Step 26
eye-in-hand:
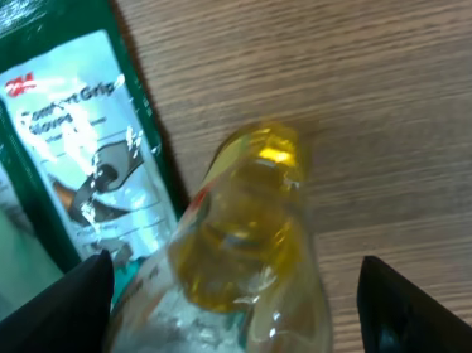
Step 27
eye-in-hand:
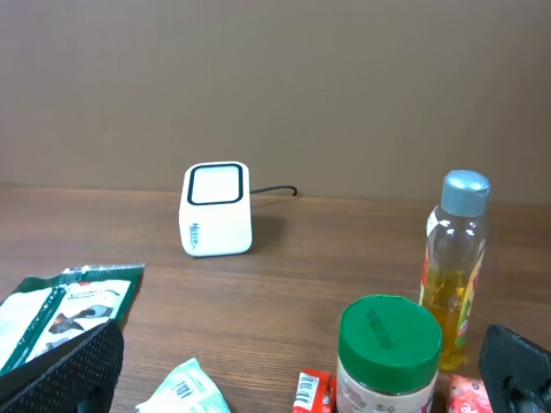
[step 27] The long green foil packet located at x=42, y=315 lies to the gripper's left.
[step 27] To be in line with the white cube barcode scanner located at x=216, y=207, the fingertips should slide eleven centimetres to the left.
